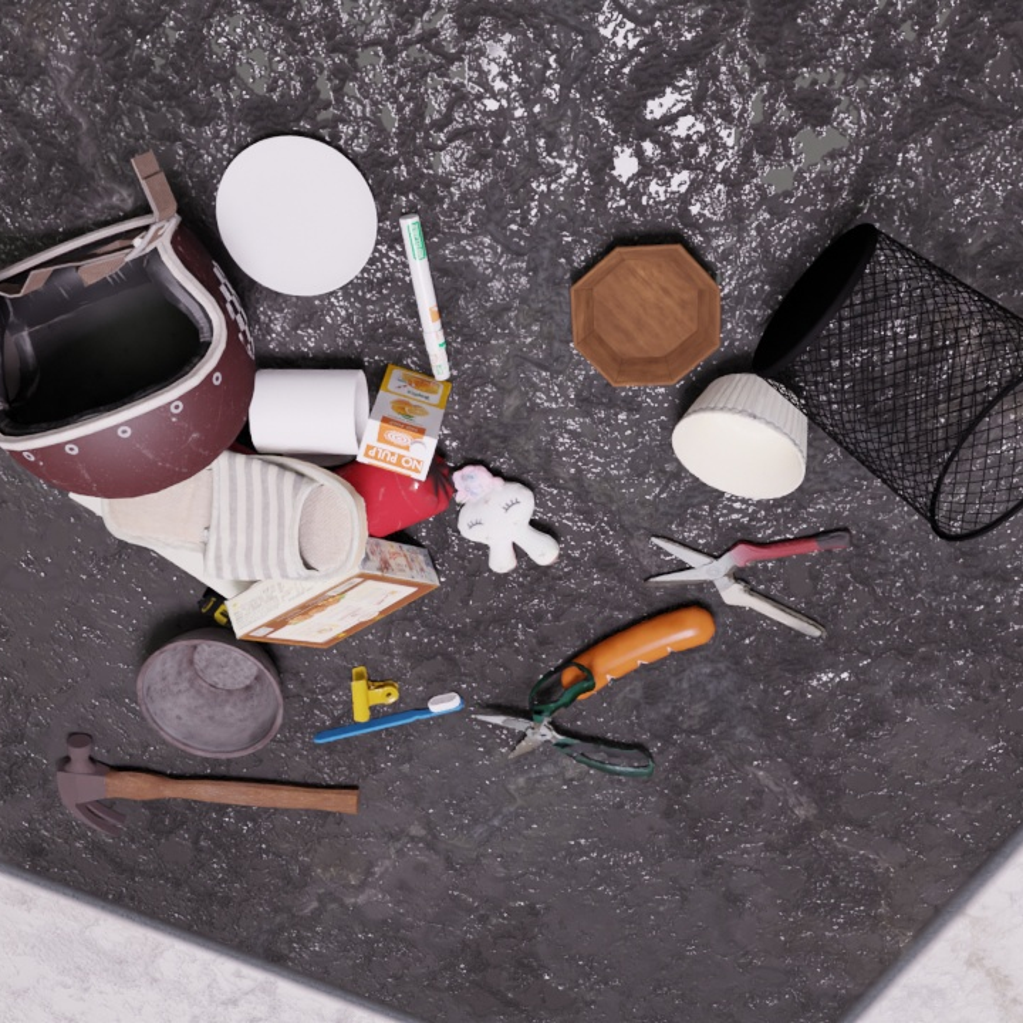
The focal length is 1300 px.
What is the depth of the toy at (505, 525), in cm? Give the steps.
Edge pixels: (462, 467), (513, 569)
Actual span parallel to the image plane ≈ 10.6 cm
Span in pixels = √((513 - 462)² + (569 - 467)²) = 114 px
Distance = focal length · actual span / span in pixels = 1300 · 10.6 / 114 = 120.9 cm
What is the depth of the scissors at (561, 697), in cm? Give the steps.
Edge pixels: (562, 665), (645, 777)
Actual span parallel to the image plane ≈ 13.9 cm
Span in pixels = √((645 - 562)² + (777 - 665)²) = 139 px
Distance = focal length · actual span / span in pixels = 1300 · 13.9 / 139 = 130.0 cm
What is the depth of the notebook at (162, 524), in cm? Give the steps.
Edge pixels: (70, 497), (214, 467)
Actual span parallel to the image plane ≈ 13.5 cm
Span in pixels = √((214 - 70)² + (497 - 467)²) = 147 px
Distance = focal length · actual span / span in pixels = 1300 · 13.5 / 147 = 119.4 cm
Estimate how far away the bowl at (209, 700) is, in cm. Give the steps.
Edge pixels: (135, 693), (282, 693)
Actual span parallel to the image plane ≈ 14.7 cm
Span in pixels = 282 - 135 = 147 px
Distance = focal length · actual span / span in pixels = 1300 · 14.7 / 147 = 130.0 cm
